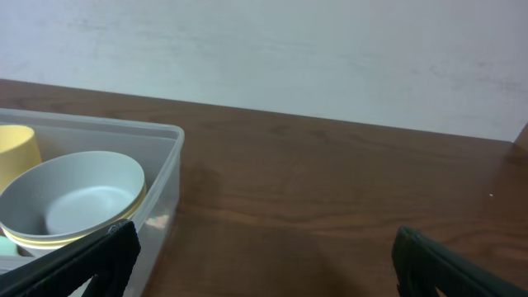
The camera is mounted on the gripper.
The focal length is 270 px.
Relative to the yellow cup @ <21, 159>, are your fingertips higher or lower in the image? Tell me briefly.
In the image, the fingertips appear lower than the yellow cup @ <21, 159>.
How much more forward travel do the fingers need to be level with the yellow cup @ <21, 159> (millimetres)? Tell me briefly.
Looks like 160 millimeters.
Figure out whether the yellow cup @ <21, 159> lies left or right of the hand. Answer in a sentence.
It's left for the yellow cup @ <21, 159>.
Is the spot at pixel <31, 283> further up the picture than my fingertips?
No.
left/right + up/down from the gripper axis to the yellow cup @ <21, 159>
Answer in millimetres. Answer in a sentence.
Move the gripper 239 millimeters to the left and 49 millimeters down.
